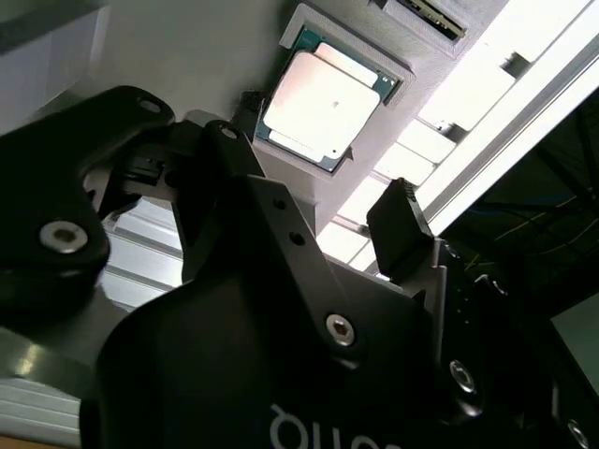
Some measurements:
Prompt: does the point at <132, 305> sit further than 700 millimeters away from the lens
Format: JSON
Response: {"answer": false}

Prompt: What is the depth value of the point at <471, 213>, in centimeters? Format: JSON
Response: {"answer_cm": 123.2}

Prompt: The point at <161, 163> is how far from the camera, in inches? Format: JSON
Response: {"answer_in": 3.9}

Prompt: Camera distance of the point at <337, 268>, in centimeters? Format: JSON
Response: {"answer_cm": 9.2}

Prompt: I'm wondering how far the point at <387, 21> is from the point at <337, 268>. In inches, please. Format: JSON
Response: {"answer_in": 4.6}

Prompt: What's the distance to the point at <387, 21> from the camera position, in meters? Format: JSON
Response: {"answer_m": 0.154}

